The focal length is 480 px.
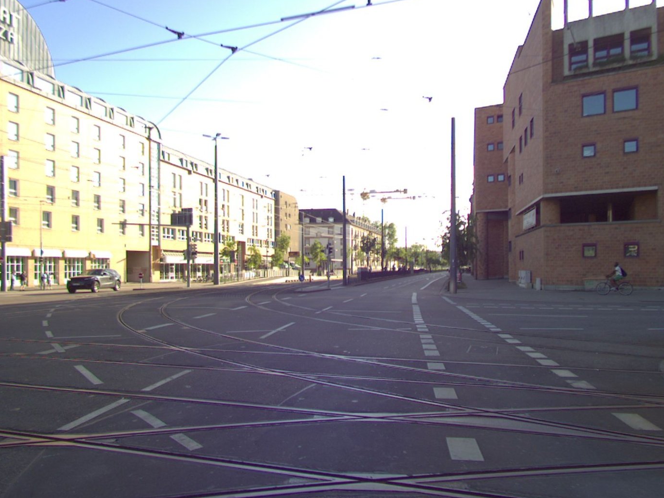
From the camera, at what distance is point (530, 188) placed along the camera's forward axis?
36.8 m

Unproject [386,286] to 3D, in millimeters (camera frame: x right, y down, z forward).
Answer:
(8077, 5385, 71488)

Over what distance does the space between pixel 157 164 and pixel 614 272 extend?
6104 centimetres

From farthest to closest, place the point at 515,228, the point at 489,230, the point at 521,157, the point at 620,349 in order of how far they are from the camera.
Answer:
the point at 489,230 > the point at 515,228 > the point at 521,157 > the point at 620,349

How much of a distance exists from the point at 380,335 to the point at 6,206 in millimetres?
50116

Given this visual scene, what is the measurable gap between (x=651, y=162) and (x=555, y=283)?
9489mm

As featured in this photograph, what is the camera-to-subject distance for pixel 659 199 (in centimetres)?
3061

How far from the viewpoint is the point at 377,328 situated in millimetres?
12153

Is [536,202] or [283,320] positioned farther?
[536,202]

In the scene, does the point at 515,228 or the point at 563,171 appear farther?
the point at 515,228

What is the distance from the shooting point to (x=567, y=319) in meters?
14.7

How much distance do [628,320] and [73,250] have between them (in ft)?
186

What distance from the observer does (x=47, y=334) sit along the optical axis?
11912 mm

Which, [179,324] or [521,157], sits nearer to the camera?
[179,324]

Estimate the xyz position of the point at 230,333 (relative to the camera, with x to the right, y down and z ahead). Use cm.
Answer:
(-246, 198, 1158)

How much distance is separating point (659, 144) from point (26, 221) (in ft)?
183

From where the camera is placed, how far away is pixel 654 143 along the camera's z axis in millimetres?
30883

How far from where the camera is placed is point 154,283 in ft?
232

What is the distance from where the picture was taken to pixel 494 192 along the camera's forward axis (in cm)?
5960

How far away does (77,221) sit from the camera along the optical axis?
5622cm

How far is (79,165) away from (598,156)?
53.6 m

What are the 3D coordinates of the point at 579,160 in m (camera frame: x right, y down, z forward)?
(16.92, -5.87, 33.17)

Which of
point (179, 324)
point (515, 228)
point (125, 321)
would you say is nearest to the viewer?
point (179, 324)
